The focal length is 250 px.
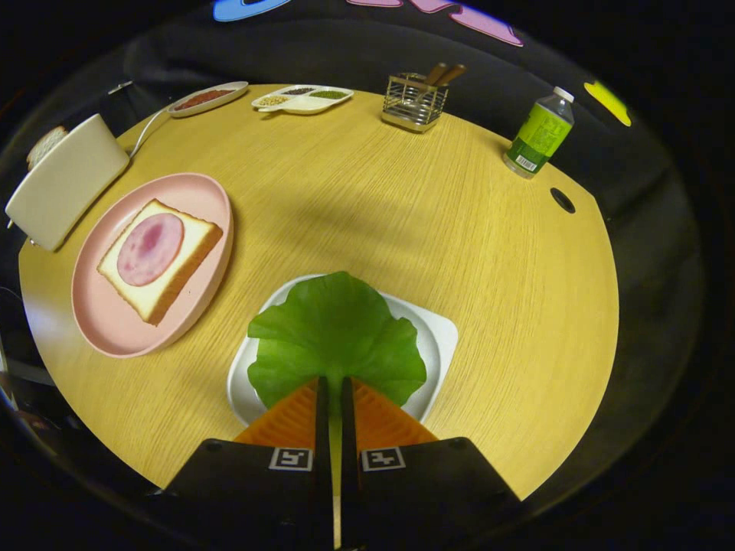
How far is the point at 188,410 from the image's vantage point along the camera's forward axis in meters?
0.140

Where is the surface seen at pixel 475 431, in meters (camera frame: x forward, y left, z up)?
(0.160, -0.098, -0.149)

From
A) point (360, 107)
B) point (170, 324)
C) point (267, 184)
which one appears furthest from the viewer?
point (360, 107)

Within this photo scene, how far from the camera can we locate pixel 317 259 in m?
0.210

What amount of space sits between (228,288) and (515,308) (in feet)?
0.862

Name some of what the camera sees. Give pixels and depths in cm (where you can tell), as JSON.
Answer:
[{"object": "leaf", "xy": [336, 337]}, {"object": "white tray", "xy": [439, 337], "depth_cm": 18.1}]

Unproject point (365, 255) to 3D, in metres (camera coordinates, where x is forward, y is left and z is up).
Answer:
(0.216, 0.001, 0.020)

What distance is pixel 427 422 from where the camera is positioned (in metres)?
0.161

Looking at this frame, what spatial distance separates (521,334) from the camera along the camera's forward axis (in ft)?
0.655

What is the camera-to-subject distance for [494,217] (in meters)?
0.254

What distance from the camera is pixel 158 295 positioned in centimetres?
15.5

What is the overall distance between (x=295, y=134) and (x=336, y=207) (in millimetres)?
177

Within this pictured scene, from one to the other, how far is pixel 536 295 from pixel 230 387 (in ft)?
0.960

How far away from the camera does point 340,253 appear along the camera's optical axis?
21.4 cm

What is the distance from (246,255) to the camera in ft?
0.673

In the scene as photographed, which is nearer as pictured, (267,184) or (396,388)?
(396,388)

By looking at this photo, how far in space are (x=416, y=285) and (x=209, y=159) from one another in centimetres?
32.1

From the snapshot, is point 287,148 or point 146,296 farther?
point 287,148
